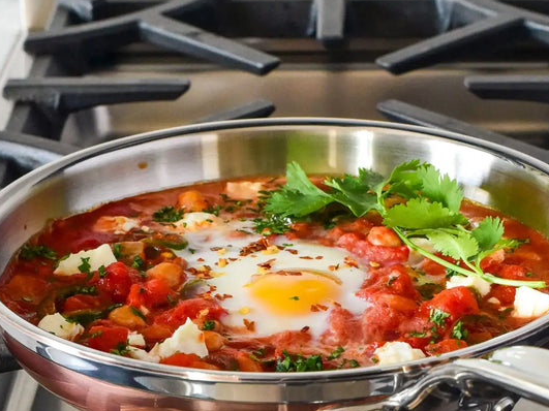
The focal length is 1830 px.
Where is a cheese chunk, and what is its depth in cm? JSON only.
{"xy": [92, 258], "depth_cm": 70.0}
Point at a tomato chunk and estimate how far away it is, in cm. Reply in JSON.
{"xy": [189, 312], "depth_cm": 66.3}
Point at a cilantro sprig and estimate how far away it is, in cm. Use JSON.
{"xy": [404, 213], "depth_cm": 70.0}
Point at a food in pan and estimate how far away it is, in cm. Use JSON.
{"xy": [288, 272], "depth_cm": 69.5}
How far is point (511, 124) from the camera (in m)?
0.94
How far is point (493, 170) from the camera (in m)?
0.72
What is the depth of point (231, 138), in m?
0.76
